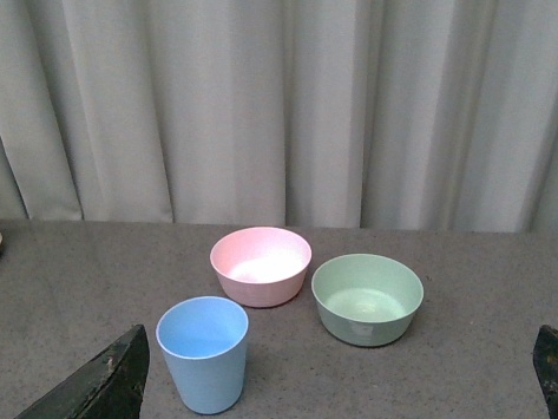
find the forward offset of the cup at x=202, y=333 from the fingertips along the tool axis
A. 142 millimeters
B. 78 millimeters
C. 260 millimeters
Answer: C
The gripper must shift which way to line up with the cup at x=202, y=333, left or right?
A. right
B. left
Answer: B
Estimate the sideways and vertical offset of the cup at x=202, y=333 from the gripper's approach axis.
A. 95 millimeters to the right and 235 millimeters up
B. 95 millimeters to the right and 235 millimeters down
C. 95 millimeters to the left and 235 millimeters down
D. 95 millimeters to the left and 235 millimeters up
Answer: C
